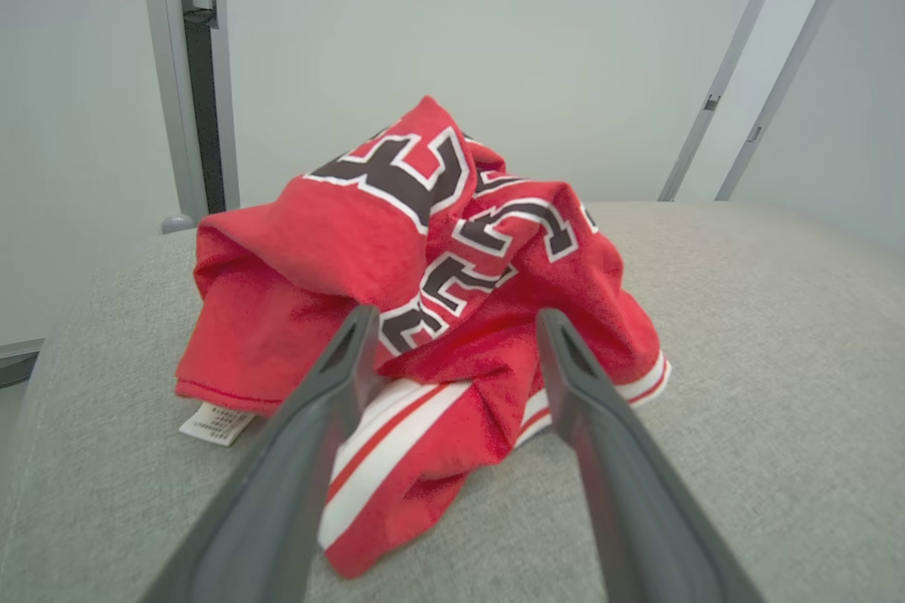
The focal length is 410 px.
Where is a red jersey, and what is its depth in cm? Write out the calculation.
Location: (431, 250)
Edge pixels: (299, 175), (476, 468)
Size in pixels = sqrt((476 - 299)**2 + (468 - 175)**2) = 342 px
True size ~ 11.7 cm
Distance = focal length * true size / size in pixels = 410 * 11.7 / 342 = 14.0 cm
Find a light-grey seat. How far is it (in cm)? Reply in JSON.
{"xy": [807, 376], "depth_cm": 25.5}
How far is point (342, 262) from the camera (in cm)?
12.5
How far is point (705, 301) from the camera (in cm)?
31.3
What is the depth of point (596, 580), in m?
0.140
